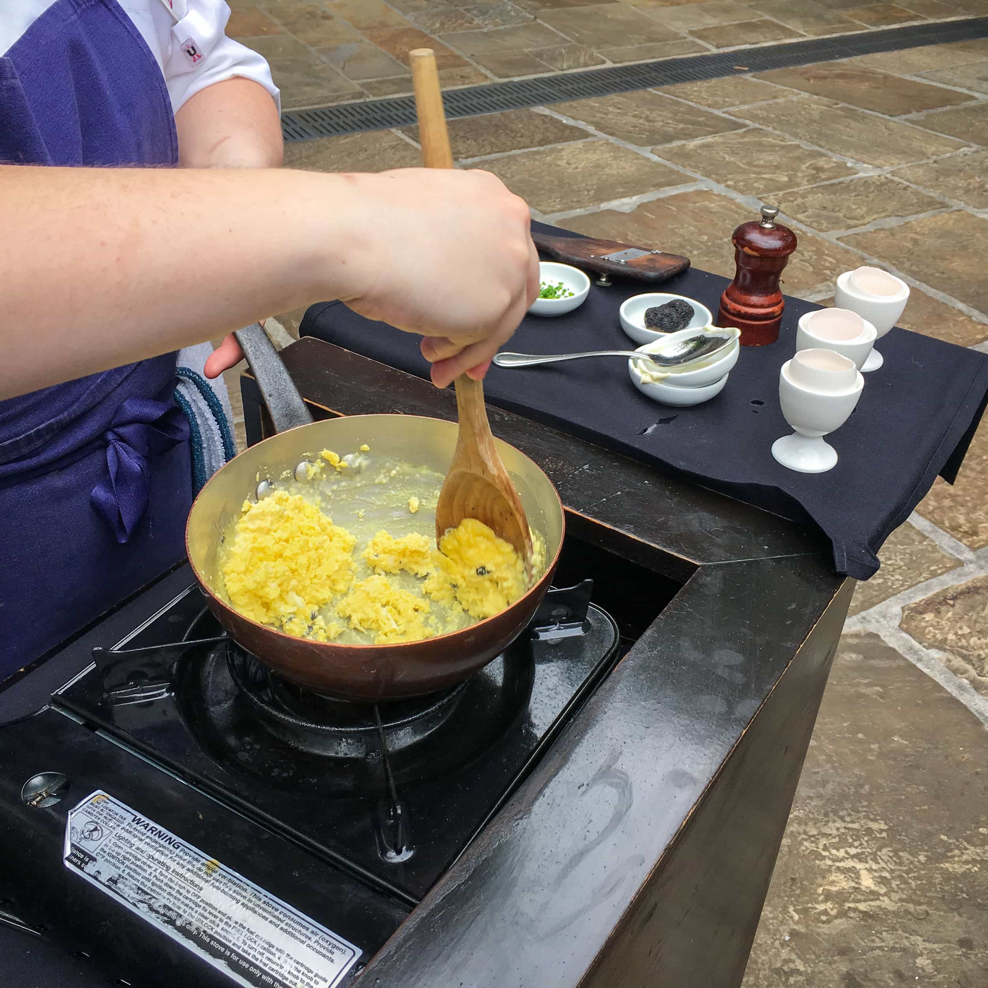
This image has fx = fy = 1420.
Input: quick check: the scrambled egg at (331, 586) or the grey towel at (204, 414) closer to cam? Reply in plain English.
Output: The scrambled egg is closer to the camera.
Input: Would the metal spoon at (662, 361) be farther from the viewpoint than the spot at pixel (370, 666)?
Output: yes
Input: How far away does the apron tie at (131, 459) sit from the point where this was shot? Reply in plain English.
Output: I'd say 94.9 cm.
